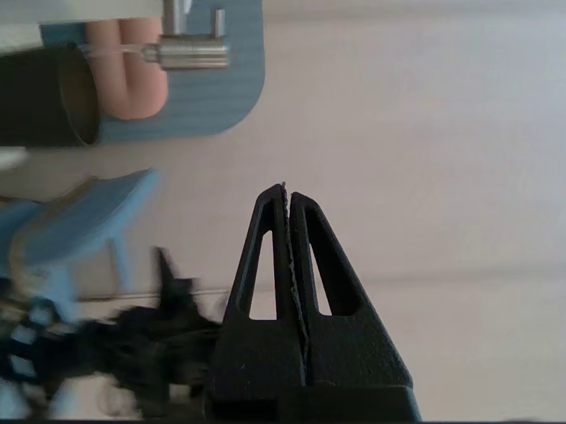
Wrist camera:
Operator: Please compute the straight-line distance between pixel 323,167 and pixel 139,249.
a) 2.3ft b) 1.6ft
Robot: a
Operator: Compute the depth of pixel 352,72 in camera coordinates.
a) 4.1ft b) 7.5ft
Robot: a
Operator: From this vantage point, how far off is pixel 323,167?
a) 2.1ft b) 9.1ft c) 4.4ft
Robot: c
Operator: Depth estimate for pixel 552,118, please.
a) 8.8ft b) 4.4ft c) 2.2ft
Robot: b
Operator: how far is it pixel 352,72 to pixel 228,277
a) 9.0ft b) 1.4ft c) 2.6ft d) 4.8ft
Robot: c
